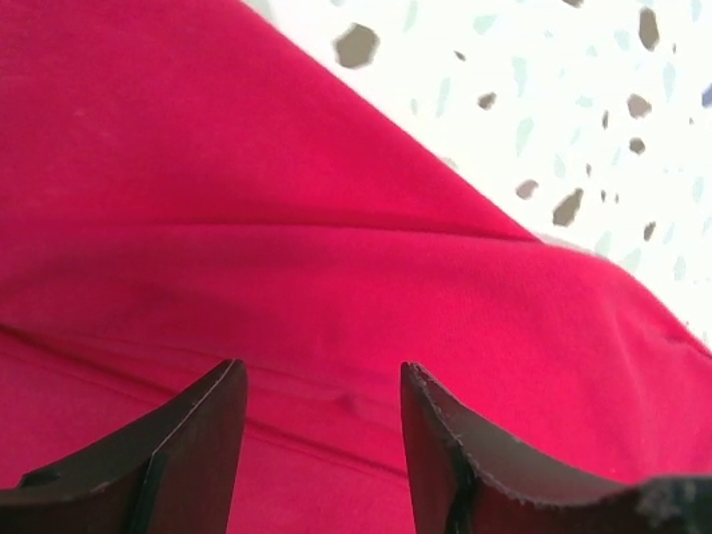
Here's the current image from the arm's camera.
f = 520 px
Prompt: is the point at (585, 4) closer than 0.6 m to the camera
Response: Yes

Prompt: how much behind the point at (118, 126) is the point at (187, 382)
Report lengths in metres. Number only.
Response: 0.026

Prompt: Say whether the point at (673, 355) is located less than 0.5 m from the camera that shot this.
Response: Yes

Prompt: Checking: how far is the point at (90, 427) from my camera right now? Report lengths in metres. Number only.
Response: 0.170

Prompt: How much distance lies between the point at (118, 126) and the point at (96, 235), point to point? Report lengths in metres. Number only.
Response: 0.034

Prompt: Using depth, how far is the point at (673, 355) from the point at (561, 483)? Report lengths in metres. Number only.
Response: 0.318

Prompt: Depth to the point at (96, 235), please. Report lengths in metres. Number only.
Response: 0.161

